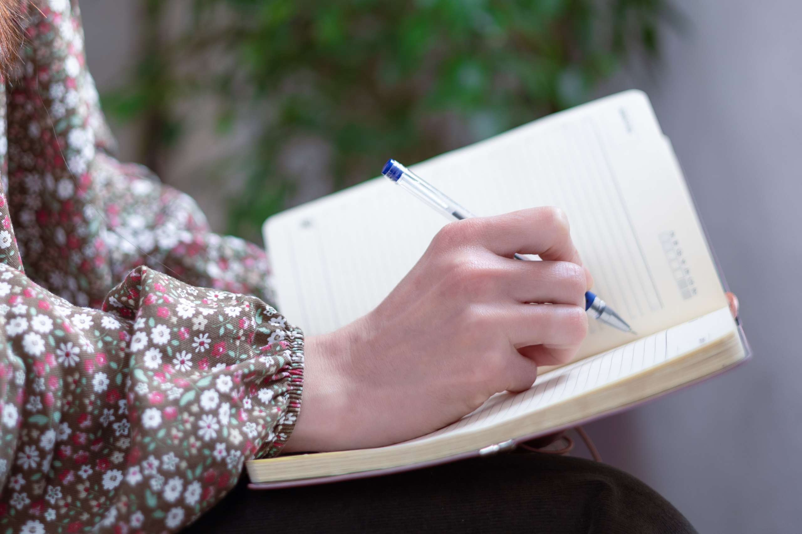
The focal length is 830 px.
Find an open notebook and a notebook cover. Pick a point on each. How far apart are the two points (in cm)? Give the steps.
Open notebook: pixel (605, 231), depth ≈ 40.7 cm
Notebook cover: pixel (533, 436), depth ≈ 29.9 cm
Difference in the image plane ≈ 9.5 cm
Depth difference = 40.7 - 29.9 = 10.8 cm
Distance = sqrt(difference in the image plane^2 + depth difference^2) = sqrt(9.5^2 + 10.8^2) = 14.4 cm
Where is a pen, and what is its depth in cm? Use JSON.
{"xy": [461, 215], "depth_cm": 38.1}
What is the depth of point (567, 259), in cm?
35.2
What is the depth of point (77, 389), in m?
0.308
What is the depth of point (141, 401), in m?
0.301
